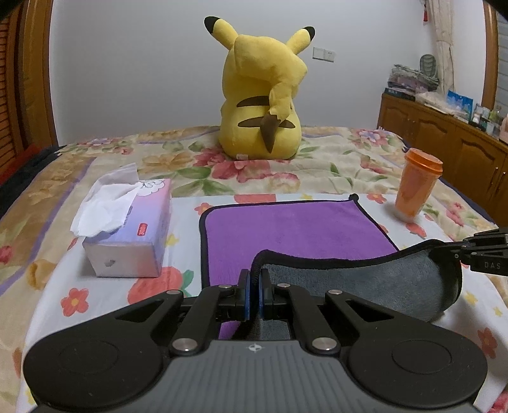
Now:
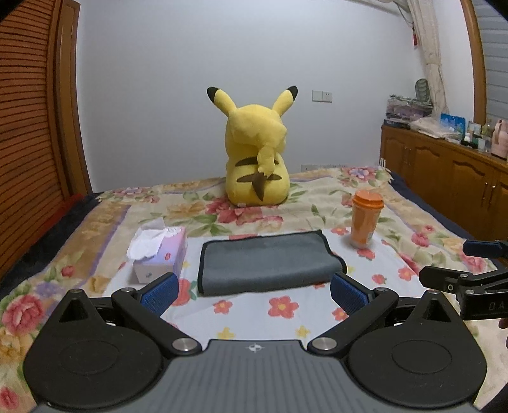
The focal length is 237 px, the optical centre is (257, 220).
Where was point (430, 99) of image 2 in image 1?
[436, 75]
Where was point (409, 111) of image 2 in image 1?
[414, 84]
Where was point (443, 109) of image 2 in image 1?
[450, 87]
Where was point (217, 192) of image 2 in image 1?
[207, 142]
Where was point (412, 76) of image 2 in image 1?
[418, 51]
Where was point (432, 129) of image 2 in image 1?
[440, 104]
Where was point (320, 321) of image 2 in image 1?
hidden
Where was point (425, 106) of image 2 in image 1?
[431, 81]
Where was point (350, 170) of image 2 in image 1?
[360, 132]
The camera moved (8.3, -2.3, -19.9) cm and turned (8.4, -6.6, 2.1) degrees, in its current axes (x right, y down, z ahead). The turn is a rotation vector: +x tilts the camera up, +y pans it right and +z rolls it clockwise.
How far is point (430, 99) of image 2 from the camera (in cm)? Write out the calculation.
In image 1: (436, 75)
Lens distortion: too large to triangulate
Depth ≈ 139.2 cm
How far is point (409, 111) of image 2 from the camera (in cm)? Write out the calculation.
In image 1: (414, 84)
Lens distortion: too large to triangulate
Depth ≈ 143.9 cm
